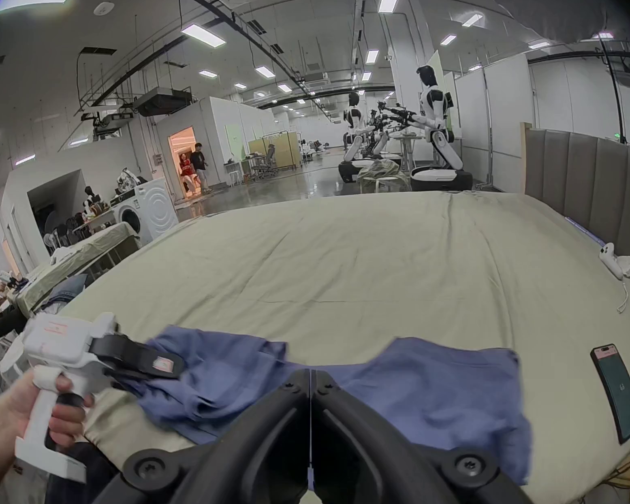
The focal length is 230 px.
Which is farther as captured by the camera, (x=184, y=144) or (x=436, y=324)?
(x=184, y=144)

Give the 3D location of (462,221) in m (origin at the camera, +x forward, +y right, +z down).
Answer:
(0.623, 0.454, -0.105)

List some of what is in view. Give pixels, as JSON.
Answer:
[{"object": "white controller", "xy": [613, 263]}, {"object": "phone", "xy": [618, 397]}, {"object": "padded headboard", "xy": [591, 182]}]

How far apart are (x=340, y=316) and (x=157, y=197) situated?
9.770ft

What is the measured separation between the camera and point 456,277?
380mm

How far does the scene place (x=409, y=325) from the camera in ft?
0.987

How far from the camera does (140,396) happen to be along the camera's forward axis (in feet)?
0.631

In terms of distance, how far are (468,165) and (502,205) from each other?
339.9 cm

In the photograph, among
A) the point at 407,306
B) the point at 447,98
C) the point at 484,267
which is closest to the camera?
the point at 407,306

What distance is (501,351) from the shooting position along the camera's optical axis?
21.6 centimetres

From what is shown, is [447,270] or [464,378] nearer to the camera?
[464,378]

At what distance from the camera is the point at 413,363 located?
22.7cm

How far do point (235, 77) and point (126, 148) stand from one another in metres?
4.426

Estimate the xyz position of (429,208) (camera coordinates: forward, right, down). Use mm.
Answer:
(755, 408, -160)

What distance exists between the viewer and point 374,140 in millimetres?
4798

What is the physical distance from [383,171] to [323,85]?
7582 mm

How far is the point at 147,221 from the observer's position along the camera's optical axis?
7.322 feet

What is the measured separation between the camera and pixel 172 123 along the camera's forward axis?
602.9cm
